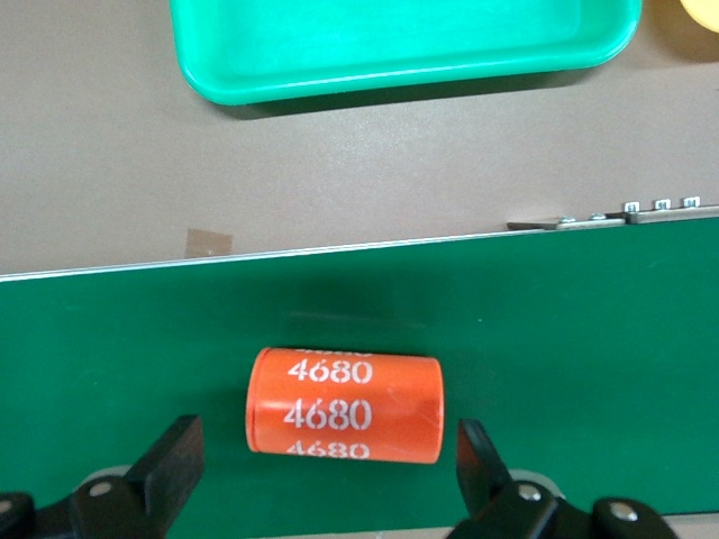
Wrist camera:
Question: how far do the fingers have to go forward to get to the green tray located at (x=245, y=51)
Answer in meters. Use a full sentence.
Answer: Measured along the approach axis, the fingertips are short of the green tray located at (x=245, y=51) by 0.118 meters.

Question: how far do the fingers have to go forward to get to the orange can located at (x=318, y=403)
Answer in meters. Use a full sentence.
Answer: Measured along the approach axis, the fingertips are short of the orange can located at (x=318, y=403) by 0.012 meters.

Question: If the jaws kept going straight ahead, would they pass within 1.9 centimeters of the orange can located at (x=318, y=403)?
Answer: Yes.

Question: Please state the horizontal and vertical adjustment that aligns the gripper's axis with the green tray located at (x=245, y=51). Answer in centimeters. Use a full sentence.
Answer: The sideways and vertical offset from the gripper's axis to the green tray located at (x=245, y=51) is 5.8 centimeters left and 18.0 centimeters up.

